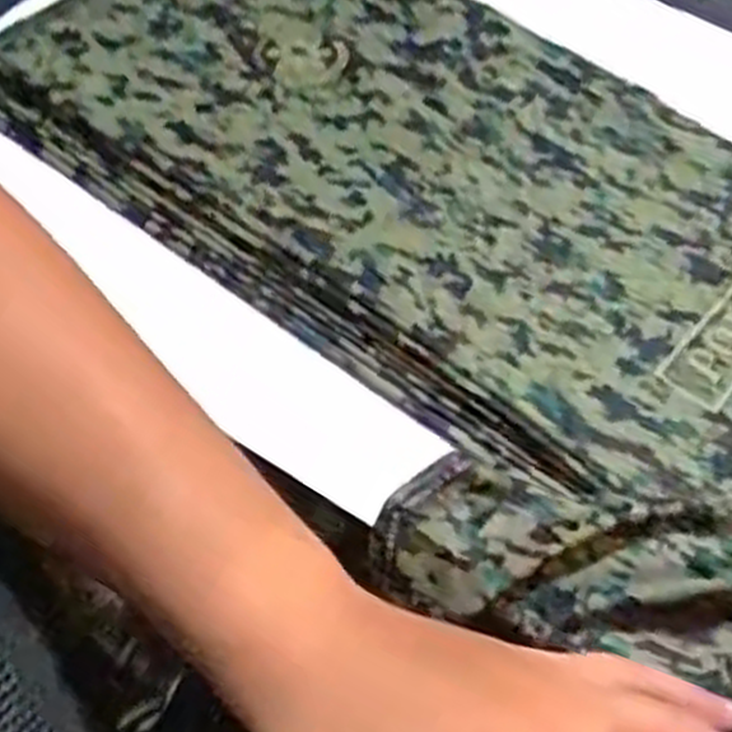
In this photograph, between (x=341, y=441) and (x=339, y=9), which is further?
(x=339, y=9)

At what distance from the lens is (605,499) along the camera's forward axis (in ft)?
1.385

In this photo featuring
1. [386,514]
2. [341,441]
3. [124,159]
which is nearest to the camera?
[386,514]

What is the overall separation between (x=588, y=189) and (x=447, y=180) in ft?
0.253

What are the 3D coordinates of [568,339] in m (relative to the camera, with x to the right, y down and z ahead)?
(0.098, -0.012, 0.495)

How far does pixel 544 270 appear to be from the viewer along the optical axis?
525mm

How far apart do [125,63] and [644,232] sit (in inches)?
12.66

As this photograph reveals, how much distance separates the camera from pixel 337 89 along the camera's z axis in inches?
24.25

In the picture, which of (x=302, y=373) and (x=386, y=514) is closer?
(x=386, y=514)

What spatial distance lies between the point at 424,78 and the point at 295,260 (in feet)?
0.578

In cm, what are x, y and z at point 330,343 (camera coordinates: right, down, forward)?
(-1.7, -1.1, 49.2)

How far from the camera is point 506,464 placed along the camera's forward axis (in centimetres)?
44.7

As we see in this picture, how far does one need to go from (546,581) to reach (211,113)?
33.9 centimetres

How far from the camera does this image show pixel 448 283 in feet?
1.705

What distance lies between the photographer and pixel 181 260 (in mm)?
529

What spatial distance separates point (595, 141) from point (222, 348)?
9.61 inches

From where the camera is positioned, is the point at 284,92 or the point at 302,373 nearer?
the point at 302,373

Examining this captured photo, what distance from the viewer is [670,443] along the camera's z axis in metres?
0.457

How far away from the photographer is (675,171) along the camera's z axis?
1.868 ft

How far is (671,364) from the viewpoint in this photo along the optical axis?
48.5 centimetres

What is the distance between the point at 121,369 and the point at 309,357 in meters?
0.163

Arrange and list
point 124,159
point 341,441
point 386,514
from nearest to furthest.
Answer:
point 386,514, point 341,441, point 124,159

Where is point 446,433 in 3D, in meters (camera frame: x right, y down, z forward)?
(0.037, 0.031, 0.463)
